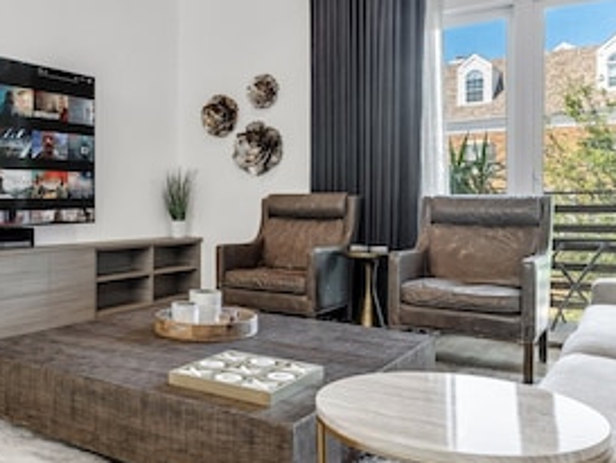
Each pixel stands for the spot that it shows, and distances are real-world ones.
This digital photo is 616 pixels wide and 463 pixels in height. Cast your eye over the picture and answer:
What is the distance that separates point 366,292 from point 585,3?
2.31m

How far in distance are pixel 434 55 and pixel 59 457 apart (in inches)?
145

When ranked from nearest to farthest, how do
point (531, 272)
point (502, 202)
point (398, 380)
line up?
1. point (398, 380)
2. point (531, 272)
3. point (502, 202)

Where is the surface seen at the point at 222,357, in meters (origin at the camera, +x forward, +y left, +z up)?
(2.13, 0.30, -0.42)

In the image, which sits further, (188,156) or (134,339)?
(188,156)

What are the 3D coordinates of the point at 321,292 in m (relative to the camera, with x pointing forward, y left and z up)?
(3.99, -0.05, -0.37)

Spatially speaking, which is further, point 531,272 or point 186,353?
point 531,272

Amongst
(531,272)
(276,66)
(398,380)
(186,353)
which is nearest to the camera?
(398,380)

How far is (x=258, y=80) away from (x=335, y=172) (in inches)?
42.7

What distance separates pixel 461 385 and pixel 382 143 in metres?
3.64

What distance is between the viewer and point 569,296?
182 inches

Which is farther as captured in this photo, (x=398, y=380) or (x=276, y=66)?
(x=276, y=66)

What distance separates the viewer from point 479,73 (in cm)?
480

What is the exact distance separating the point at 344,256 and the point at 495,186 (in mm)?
1206

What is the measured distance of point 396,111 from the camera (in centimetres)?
470

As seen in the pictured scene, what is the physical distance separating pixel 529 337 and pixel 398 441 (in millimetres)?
2634

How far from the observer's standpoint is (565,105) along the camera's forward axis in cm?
458

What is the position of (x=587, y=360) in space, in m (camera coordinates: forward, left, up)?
(2.09, -0.78, -0.37)

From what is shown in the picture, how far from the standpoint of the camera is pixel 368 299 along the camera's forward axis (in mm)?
4495

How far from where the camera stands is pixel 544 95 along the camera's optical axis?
182 inches

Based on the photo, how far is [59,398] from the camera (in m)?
2.01

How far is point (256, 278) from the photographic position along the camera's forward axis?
4.10 meters

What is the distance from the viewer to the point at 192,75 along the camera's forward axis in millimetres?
5610
